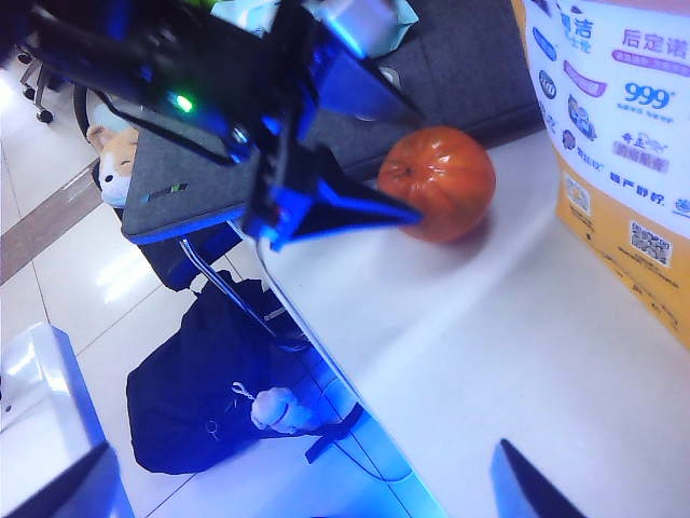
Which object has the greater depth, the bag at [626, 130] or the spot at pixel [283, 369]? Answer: That would be the spot at pixel [283, 369].
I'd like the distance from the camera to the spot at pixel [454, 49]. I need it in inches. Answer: 16.9 inches or so.
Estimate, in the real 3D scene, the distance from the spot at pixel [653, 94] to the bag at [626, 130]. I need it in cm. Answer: Somewhere around 2.2 centimeters.
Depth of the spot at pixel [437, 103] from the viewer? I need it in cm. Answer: Maybe 40.4 centimeters.
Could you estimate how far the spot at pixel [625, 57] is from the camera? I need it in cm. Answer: Estimated at 15.2 centimeters.
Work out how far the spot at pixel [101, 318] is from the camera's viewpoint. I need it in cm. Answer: It's about 159.7 centimeters away.
